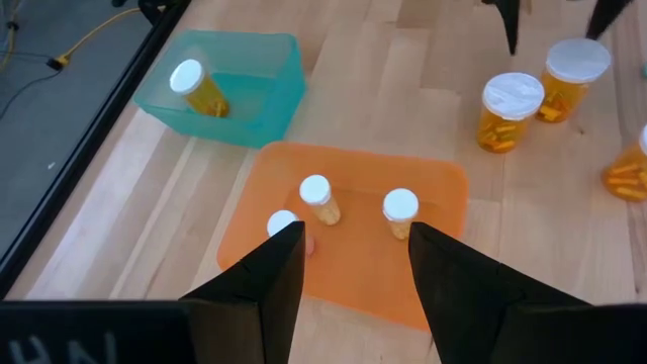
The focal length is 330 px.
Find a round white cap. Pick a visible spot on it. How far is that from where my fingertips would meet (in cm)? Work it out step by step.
Where the fingertips would meet: pixel (356, 242), depth ≈ 11.0 cm
Round white cap: pixel (398, 208), depth ≈ 25.5 cm
Forward = object depth − fingertip depth = 25.5 − 11.0 = 14.5 cm
Right of the fingertips ≈ 4.6 cm
Down from the fingertips ≈ -0.1 cm
Total distance = √(forward² + right² + down²) = √(14.5² + 4.6² + (-0.1)²) = 15.2 cm
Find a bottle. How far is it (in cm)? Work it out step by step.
Location: (578, 61)
Opposite edges: (545, 63), (586, 93)
Size in pixels = √((586 − 545)² + (93 − 63)²) = 51 px
Physical size ≈ 4.4 cm
Depth = focal length × physical size / size in pixels = 330 × 4.4 / 51 = 28.5 cm
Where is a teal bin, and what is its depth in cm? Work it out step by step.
Location: (250, 60)
Opposite edges: (141, 85), (304, 91)
Size in pixels = √((304 − 141)² + (91 − 85)²) = 163 px
Physical size ≈ 20.1 cm
Depth = focal length × physical size / size in pixels = 330 × 20.1 / 163 = 40.7 cm
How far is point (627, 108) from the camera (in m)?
0.317
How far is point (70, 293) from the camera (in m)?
0.372
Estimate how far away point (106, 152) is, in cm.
46.7
